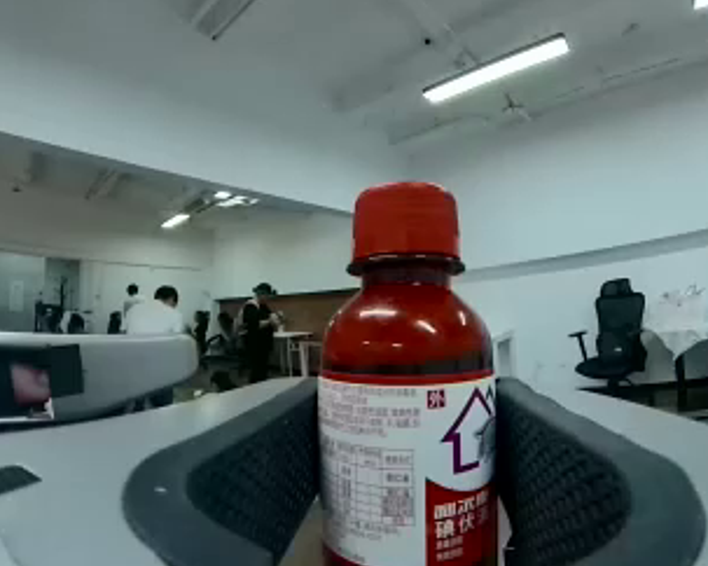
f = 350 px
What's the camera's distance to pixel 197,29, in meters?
Somewhere near 2.577 meters.
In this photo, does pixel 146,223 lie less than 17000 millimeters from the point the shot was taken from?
yep
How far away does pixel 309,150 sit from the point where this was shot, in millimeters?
Around 3447 millimeters.
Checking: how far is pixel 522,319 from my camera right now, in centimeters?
That's 390.0 centimeters.
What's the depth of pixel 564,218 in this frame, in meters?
Roughly 3.460 meters from the viewpoint.
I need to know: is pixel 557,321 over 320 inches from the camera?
nope
